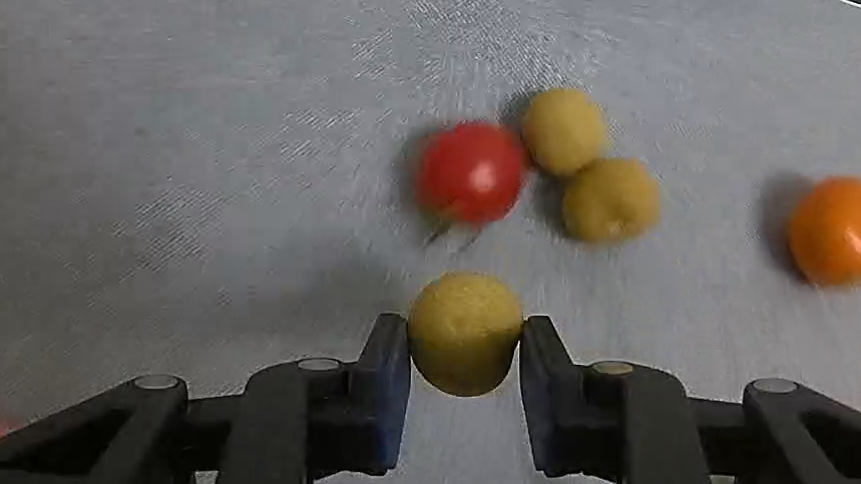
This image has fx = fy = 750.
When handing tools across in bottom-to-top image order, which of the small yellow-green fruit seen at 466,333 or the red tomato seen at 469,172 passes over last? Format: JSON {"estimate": "the red tomato"}
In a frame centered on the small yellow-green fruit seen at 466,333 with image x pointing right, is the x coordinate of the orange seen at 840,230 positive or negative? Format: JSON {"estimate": "positive"}
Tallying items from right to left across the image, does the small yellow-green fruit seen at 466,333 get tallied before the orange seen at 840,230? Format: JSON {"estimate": "no"}
